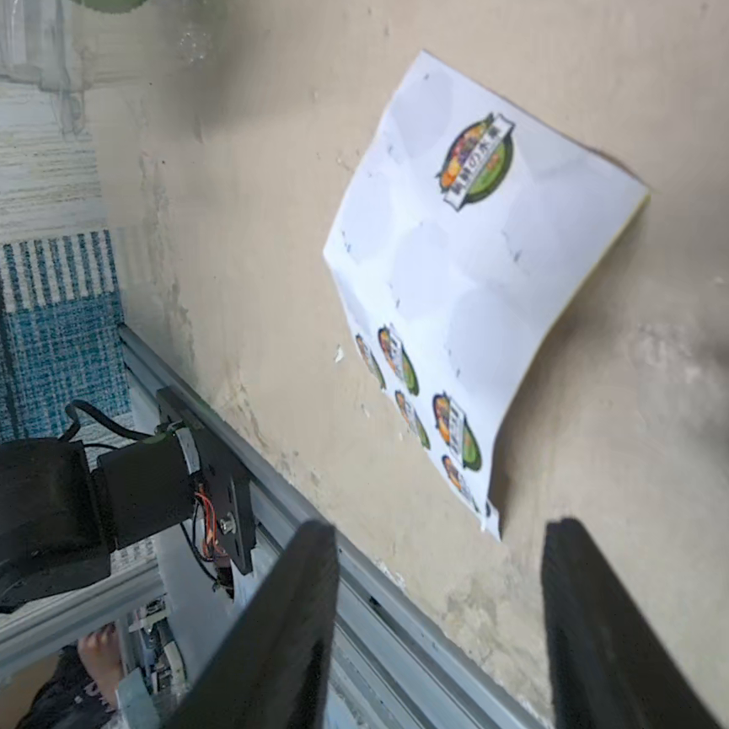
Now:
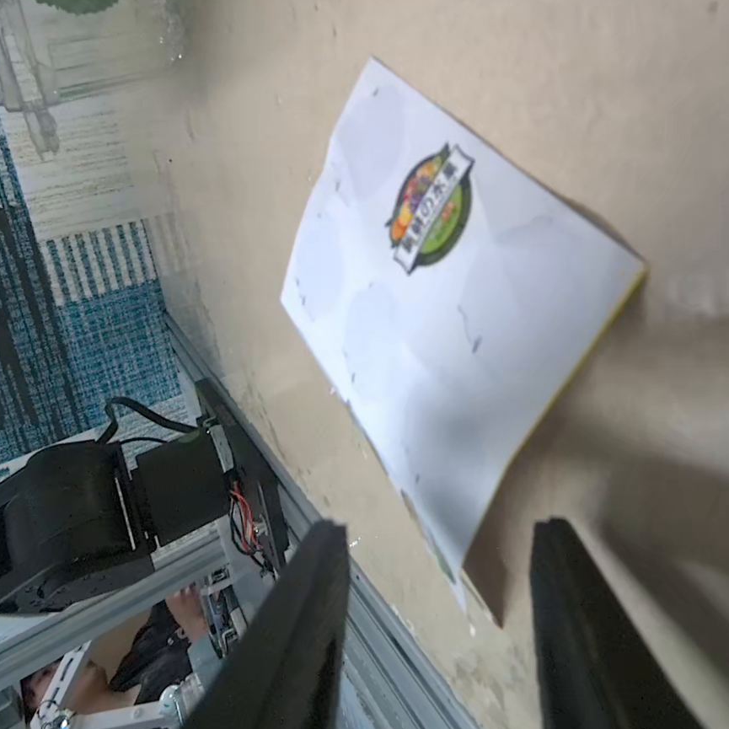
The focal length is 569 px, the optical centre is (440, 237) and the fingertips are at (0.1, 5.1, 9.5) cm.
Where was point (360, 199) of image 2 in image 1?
[412, 158]
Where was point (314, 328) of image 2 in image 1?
[358, 270]
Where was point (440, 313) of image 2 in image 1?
[486, 237]
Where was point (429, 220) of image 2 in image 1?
[476, 169]
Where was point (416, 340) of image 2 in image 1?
[464, 259]
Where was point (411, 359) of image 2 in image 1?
[459, 274]
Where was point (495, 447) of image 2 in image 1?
[532, 331]
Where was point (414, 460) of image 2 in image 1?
[456, 358]
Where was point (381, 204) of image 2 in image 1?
[431, 161]
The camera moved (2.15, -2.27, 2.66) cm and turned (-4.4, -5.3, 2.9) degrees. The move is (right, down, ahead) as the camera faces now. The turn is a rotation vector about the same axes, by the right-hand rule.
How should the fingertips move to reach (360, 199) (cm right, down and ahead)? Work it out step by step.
In image 1: (412, 158)
Lens distortion: small
Corrected for the turn = (412, 158) rotated by (4.4, 5.3, -2.9) degrees = (460, 113)
Parallax in x = 460 - 360 = 100 px
Pixels from centre = 460 - 440 = 20 px
Depth = (focal length * move right - pixels from centre * move ahead) / parallax = (569 * 2.15 - 20 * 2.66) / 100 = (1223.35 - 53.2) / 100 = 1170.15 / 100 = 11.7 cm
Right of the camera = (x - centre x) * depth / focal length = (360 - 440) * 11.7 / 569 = -1.6 cm
Down from the camera = (y - centre y) * depth / focal length = (199 - 237) * 11.7 / 569 = -0.8 cm
Offset = (right, down, depth) - fingertips = (-1.6, -0.8, 11.7) - (0.1, 5.1, 9.5) = (-1.7, -5.9, 2.2) cm
Between the fingers? no
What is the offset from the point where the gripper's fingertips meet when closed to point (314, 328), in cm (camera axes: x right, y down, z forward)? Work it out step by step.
In image 1: (358, 270)
Lens distortion: small
Corrected for the turn = (358, 270) rotated by (4.4, 5.3, -2.9) degrees = (412, 229)
Parallax in y = 229 - 328 = -99 px
Pixels from centre = 229 - 237 = -8 px
Depth = (focal length * move down - pixels from centre * move ahead) / parallax = (569 * (-2.27) - (-8) * 2.66) / (-99) = (-1291.63 - (-21.28)) / (-99) = -1270.35 / (-99) = 12.8 cm
Right of the camera ≈ -2.8 cm
Down from the camera ≈ 1.9 cm
Offset = (right, down, depth) - fingertips = (-2.8, 1.9, 12.8) - (0.1, 5.1, 9.5) = (-2.9, -3.2, 3.3) cm
Between the fingers? no
